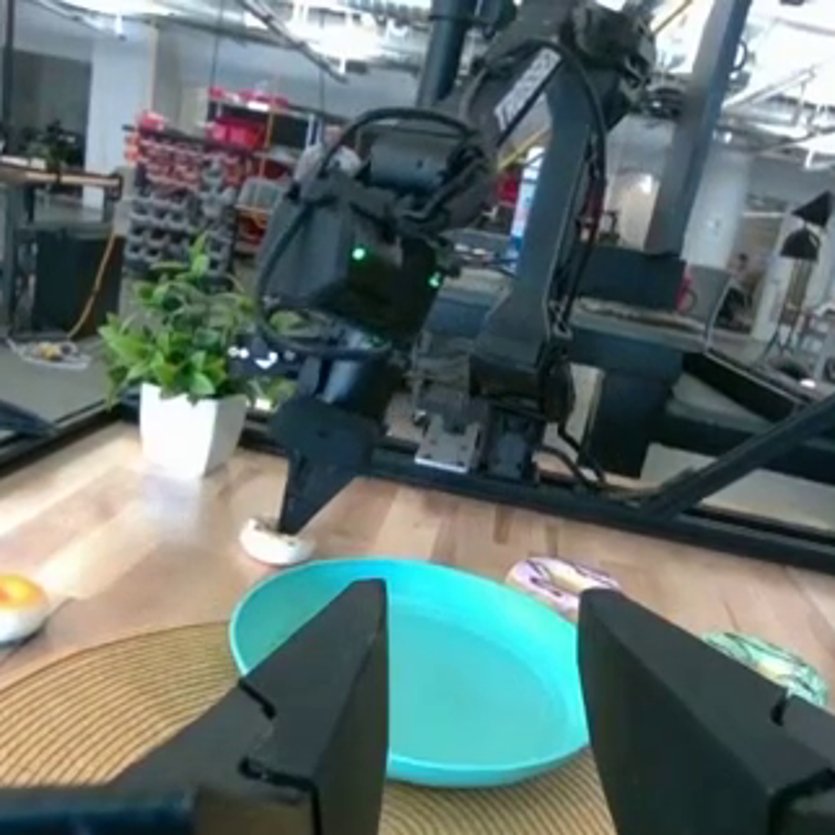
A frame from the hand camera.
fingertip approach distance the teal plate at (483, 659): 0.34 m
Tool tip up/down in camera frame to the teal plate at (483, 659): Down
